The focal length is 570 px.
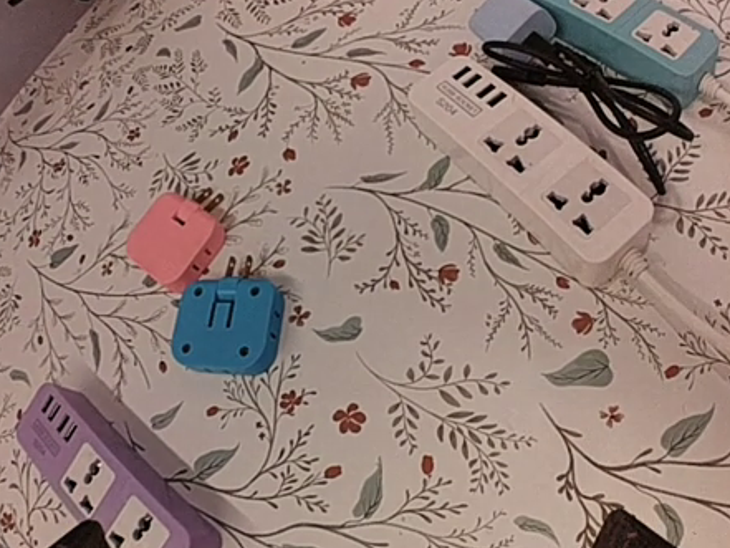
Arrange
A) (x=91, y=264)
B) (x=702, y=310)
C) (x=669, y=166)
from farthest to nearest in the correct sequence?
(x=91, y=264), (x=669, y=166), (x=702, y=310)

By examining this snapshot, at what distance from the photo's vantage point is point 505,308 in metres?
0.288

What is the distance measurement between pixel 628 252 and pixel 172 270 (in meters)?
0.266

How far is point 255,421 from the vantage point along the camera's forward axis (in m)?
0.304

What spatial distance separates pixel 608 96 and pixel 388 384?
185mm

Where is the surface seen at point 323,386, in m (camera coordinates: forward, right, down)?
(0.301, -0.022, 0.061)

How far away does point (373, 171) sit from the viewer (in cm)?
34.9

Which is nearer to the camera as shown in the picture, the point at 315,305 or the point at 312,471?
the point at 312,471

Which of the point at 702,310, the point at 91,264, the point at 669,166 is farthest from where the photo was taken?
the point at 91,264

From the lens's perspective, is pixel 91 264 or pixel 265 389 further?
pixel 91 264

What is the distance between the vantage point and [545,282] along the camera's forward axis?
0.287m

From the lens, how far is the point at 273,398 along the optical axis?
0.306 metres

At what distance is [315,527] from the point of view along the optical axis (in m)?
0.269

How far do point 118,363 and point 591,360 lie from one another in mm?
290

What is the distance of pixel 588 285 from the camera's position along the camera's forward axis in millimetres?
276

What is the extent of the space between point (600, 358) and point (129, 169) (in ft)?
1.211

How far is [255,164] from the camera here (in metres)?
0.382

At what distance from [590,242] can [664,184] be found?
0.076 m

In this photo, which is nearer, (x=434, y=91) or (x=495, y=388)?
(x=495, y=388)

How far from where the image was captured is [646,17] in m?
0.299

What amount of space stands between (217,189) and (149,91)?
157 millimetres

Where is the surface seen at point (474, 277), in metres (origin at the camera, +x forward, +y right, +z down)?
(0.301, 0.059, 0.002)

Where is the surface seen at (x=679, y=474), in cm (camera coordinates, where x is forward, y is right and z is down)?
(22.7, 14.8, 9.4)
